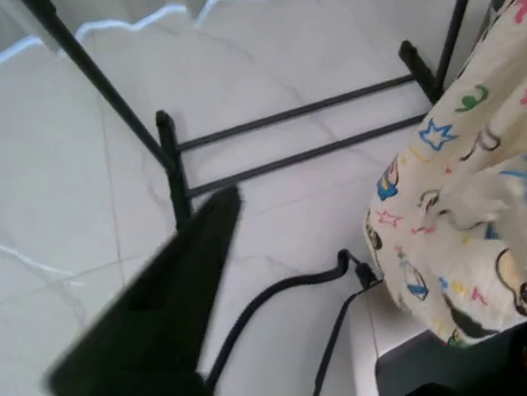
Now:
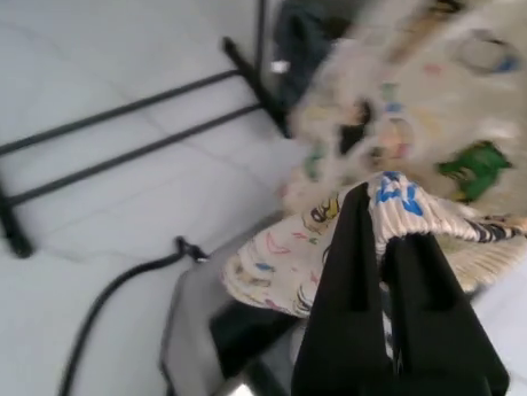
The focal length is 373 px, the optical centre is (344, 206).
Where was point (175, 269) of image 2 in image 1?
[335, 287]
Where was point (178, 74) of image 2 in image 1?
[352, 79]
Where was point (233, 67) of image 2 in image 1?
[408, 72]
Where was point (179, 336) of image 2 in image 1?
[341, 377]
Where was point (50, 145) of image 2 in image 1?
[229, 143]
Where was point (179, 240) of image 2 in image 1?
[342, 254]
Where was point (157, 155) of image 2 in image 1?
[324, 160]
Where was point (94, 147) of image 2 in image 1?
[266, 147]
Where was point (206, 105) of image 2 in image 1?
[379, 111]
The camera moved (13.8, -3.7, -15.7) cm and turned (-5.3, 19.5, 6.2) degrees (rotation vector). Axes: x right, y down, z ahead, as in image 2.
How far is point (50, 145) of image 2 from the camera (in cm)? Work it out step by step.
Match in image 1: (229, 143)
Lens distortion: too large to triangulate
Estimated depth ≈ 94.8 cm
